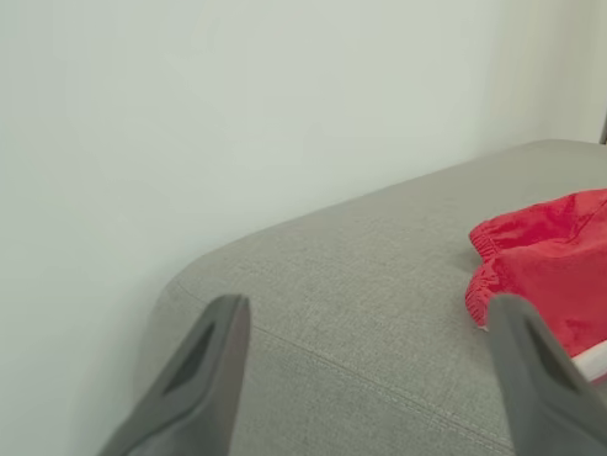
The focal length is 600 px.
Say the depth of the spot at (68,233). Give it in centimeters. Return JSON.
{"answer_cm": 50.8}
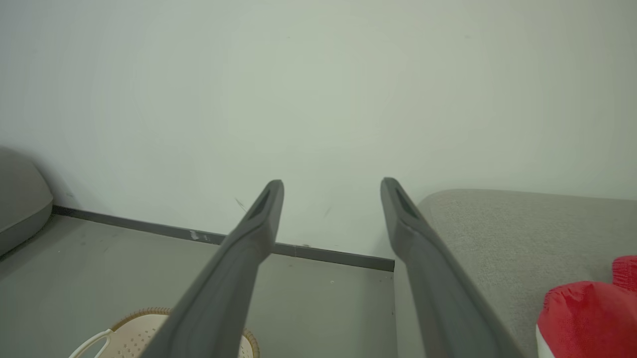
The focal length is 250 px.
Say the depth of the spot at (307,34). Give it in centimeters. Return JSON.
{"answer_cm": 43.3}
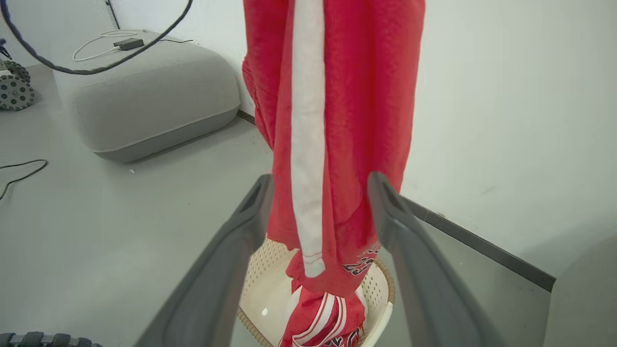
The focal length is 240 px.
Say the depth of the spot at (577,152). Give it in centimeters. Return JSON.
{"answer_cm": 34.9}
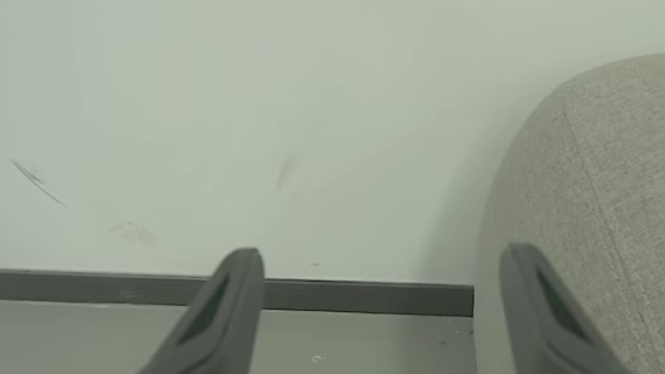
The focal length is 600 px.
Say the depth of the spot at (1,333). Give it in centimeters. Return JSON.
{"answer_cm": 63.8}
